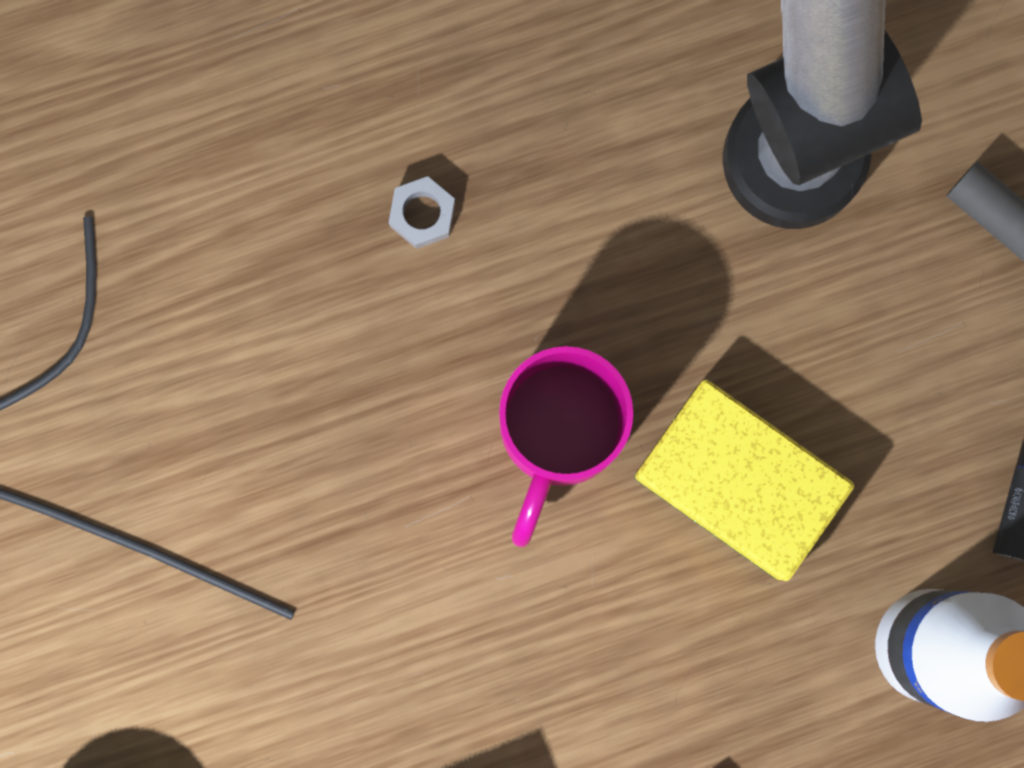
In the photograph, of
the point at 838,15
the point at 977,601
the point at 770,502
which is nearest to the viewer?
the point at 838,15

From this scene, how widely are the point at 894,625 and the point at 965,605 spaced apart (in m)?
0.102

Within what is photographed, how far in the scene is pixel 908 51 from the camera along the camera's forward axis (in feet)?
4.161

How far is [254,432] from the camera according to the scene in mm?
1253

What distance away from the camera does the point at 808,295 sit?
1.259 metres

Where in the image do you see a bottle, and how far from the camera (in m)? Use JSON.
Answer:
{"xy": [955, 652], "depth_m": 1.078}

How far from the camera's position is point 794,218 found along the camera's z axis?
122.9 centimetres

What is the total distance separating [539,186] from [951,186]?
0.221m

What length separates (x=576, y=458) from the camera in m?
1.248

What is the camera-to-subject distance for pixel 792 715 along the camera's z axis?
124.3cm

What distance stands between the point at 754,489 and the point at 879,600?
0.098m

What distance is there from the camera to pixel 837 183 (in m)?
1.228

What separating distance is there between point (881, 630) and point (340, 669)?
0.935 feet

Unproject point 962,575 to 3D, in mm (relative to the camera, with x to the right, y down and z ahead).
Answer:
(239, 101, 1248)

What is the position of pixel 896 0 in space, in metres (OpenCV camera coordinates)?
(0.207, -0.207, 1.270)

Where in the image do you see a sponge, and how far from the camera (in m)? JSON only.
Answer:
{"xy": [744, 481], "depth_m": 1.215}

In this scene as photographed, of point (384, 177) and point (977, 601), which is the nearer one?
point (977, 601)

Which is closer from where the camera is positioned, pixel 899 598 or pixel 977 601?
pixel 977 601

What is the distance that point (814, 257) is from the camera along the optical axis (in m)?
1.260
